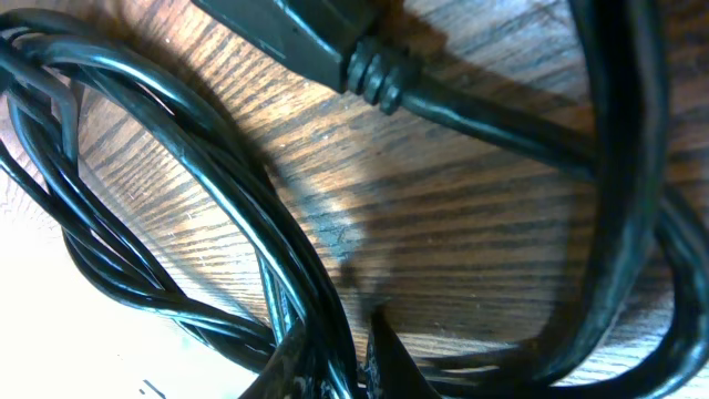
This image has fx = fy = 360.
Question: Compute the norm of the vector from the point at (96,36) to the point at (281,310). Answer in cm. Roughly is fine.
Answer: 8

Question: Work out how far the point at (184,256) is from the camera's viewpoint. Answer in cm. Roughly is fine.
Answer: 15

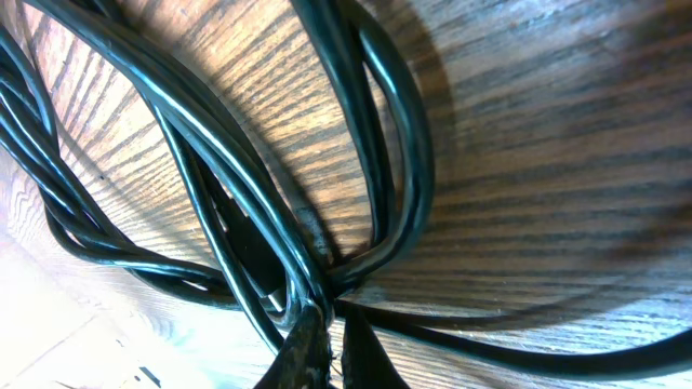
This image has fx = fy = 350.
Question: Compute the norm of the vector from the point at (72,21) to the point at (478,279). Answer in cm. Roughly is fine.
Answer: 11

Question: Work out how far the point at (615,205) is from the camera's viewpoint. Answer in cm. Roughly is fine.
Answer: 5

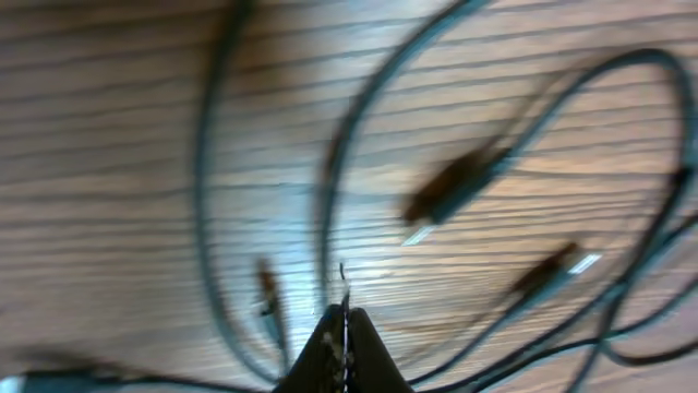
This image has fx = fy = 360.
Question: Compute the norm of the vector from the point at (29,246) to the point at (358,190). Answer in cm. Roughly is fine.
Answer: 11

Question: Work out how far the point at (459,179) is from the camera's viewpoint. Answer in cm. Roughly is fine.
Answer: 13

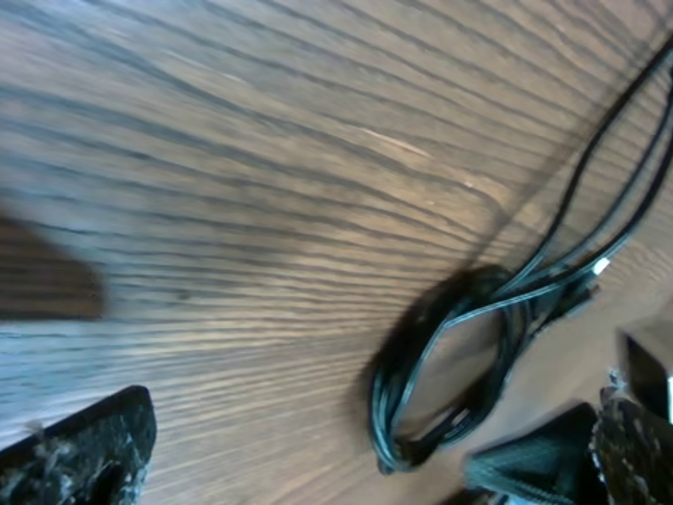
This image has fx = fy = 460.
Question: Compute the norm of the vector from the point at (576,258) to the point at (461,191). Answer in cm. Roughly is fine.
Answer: 18

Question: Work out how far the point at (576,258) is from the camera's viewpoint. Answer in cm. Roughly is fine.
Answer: 30

